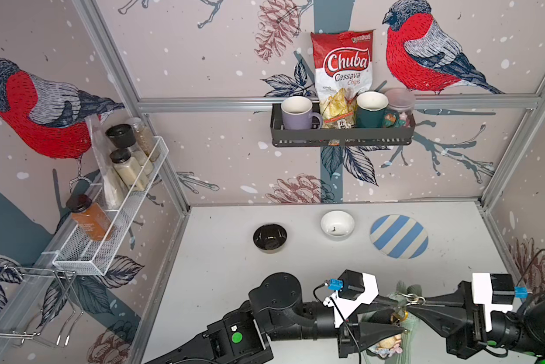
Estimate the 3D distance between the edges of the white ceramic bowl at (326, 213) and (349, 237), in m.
0.119
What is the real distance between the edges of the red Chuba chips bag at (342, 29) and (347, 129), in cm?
23.7
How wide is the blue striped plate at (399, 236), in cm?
20.7
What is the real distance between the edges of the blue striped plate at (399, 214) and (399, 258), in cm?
18.1
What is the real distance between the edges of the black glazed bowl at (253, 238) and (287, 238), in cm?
11.5
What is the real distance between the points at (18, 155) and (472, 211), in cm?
131.4
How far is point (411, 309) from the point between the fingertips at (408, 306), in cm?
0.6
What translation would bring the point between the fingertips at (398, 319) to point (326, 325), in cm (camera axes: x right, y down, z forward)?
-11.5, 0.0, -3.3
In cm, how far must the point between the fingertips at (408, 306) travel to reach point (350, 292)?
12.6
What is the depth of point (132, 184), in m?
0.776
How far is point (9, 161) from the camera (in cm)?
59.7
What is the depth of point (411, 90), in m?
0.964
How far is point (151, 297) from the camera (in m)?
1.038
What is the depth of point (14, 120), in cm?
60.4
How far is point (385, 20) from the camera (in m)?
0.819
